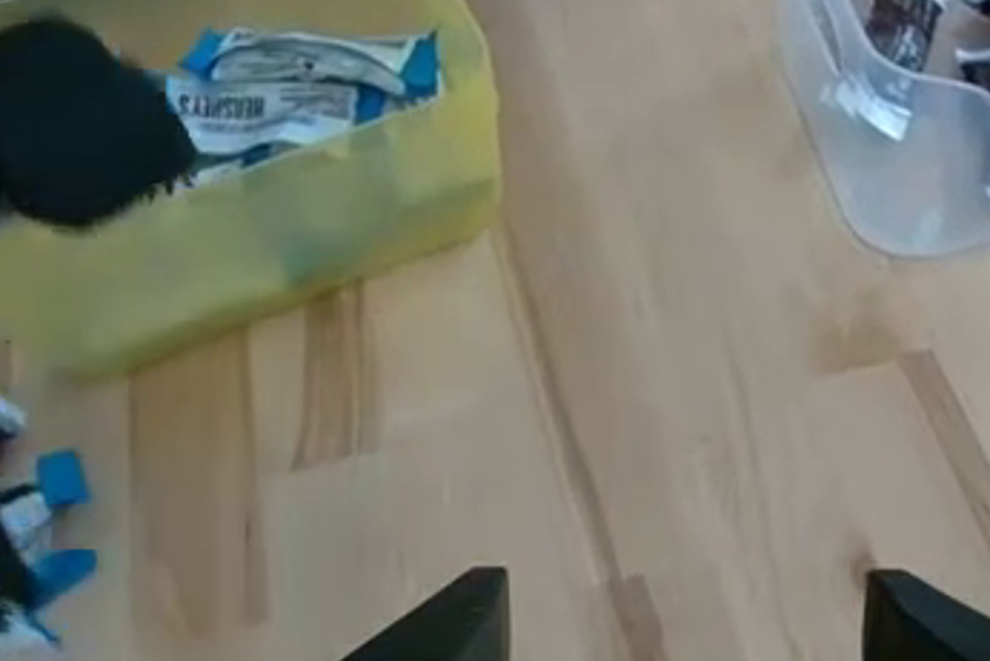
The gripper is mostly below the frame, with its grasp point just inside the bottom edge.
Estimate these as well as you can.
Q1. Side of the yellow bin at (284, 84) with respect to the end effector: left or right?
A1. Left

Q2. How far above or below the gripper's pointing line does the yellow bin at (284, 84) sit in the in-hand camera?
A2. 2.6 inches up

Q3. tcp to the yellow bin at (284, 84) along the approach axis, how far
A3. 10.6 inches

